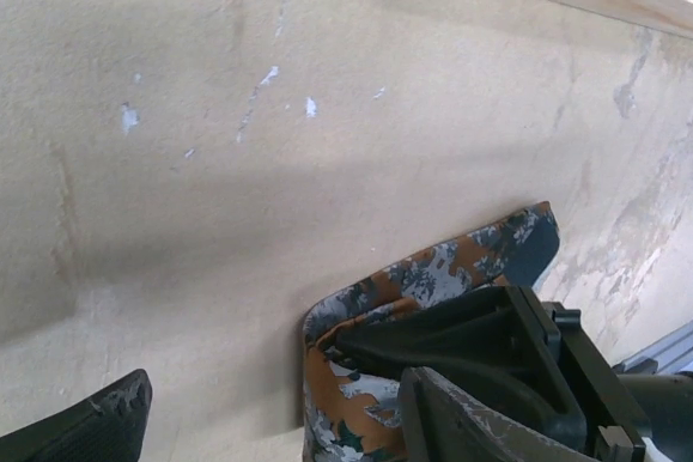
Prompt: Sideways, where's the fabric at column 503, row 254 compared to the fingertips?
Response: Right by 11.8 centimetres

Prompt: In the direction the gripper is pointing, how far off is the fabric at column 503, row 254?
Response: ~13.3 centimetres

